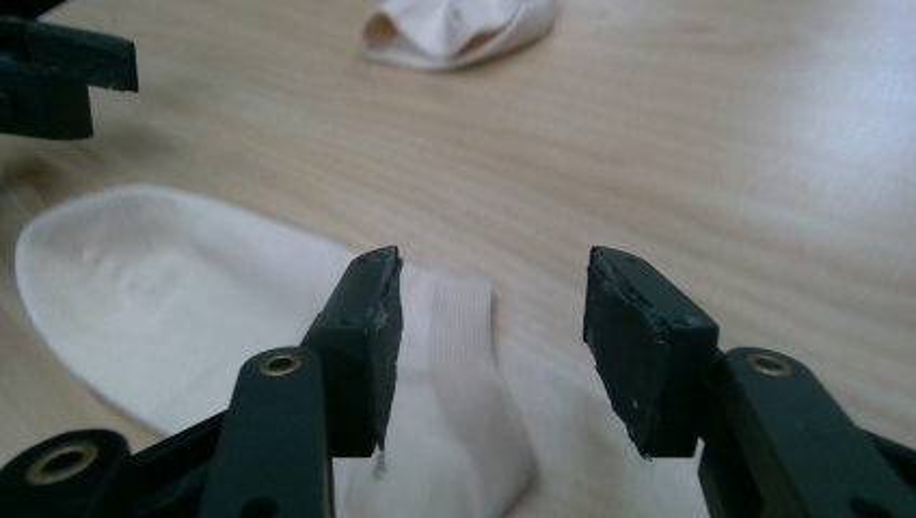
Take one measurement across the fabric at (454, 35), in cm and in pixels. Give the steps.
True span ≈ 9.1 cm
Opposite edges: (364, 35), (543, 35)
Span in pixels = 543 − 364 = 179 px
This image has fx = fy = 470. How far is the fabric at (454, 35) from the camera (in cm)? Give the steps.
Depth = focal length × true span ÷ span in pixels = 470 × 9.1 ÷ 179 = 23.9 cm
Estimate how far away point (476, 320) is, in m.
0.15
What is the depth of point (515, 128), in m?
0.20
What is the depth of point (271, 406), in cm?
6.1
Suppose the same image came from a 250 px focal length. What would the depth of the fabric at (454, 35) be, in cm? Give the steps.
Depth = focal length × true span ÷ span in pixels = 250 × 9.1 ÷ 179 = 12.7 cm
